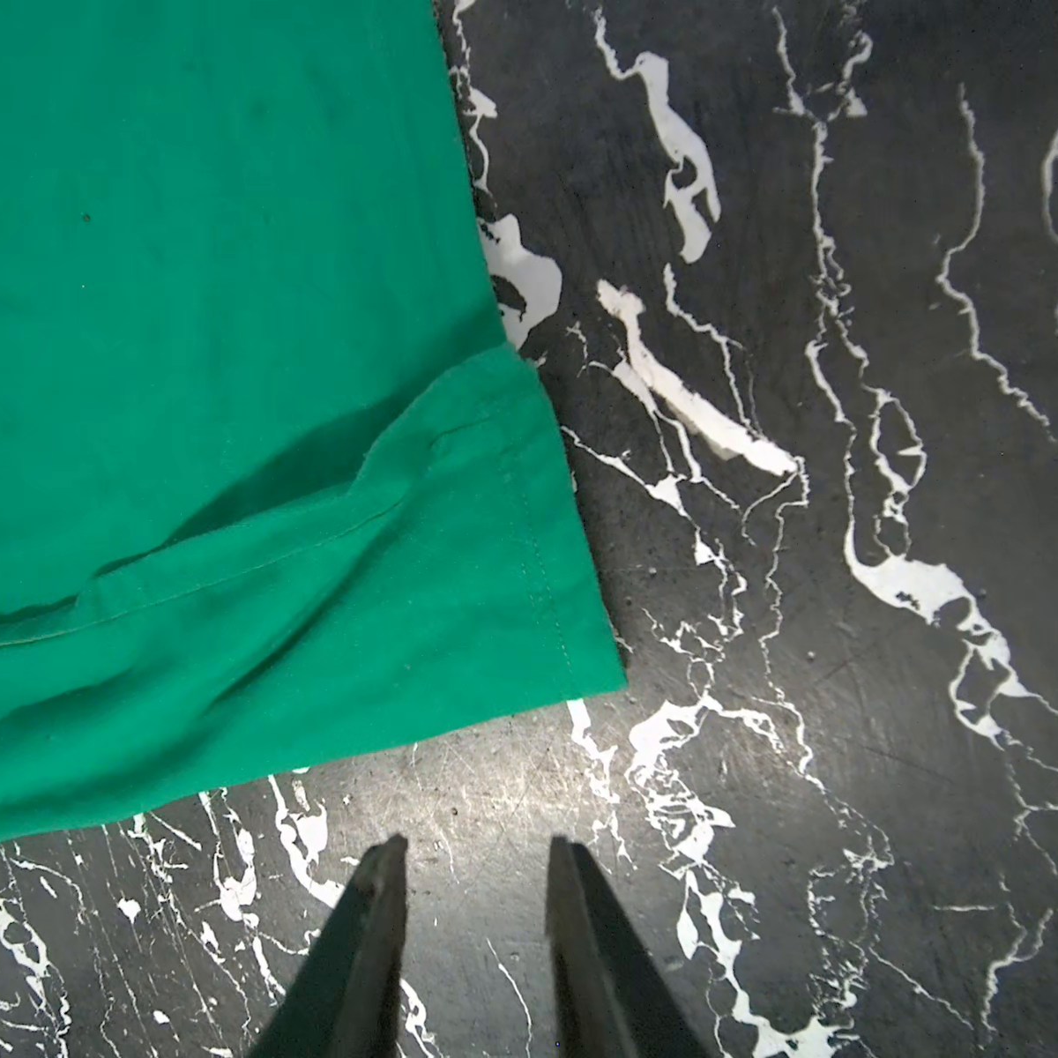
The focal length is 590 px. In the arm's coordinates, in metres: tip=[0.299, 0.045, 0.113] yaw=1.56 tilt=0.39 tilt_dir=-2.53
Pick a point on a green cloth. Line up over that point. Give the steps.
Green cloth: at (118, 519)
Where the gripper would land: (551, 666)
Gap right in the image ≈ -0.167 m
Gap up in the image ≈ 0.036 m
Image right, in the arm's axes = (cos(yaw), sin(yaw)) = (cos(1.56), sin(1.56)) = (0.011, 1.000)
Image up, in the arm's axes = (-sin(yaw), cos(yaw)) = (-1.000, 0.011)
Move = gap right · image right + gap up · image up = -0.167 · (0.011, 1.000) + 0.036 · (-1.000, 0.011) = (-0.038, -0.167) m
Goal = tip + move = (0.299, 0.045) + (-0.038, -0.167) = (0.261, -0.122) m
Distance to move = √((-0.038)² + (-0.167)²) = 0.171 m
Lined up to begin with (within 0.02 m)? 0.171 ≥ 0.02, so no
